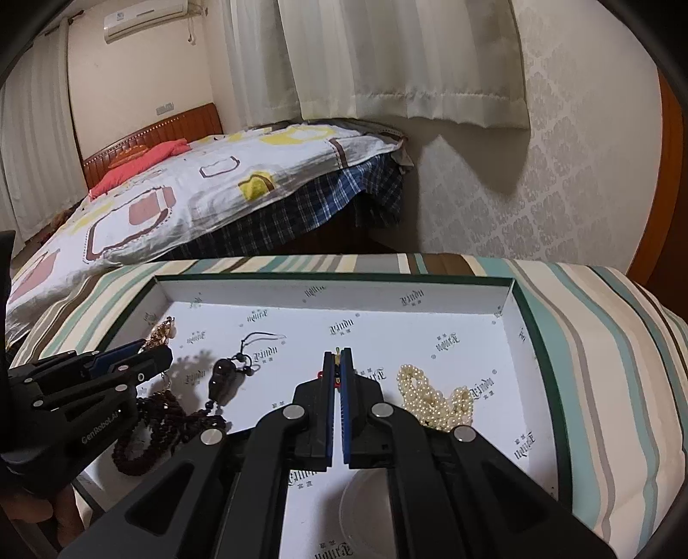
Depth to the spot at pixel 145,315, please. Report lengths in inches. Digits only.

8.4

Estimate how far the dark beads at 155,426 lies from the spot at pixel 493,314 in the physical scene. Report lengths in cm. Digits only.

25.7

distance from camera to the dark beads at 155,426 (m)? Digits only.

0.129

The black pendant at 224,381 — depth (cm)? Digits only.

15.7

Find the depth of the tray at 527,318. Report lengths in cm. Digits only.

13.5

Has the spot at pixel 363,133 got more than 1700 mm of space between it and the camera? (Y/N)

N

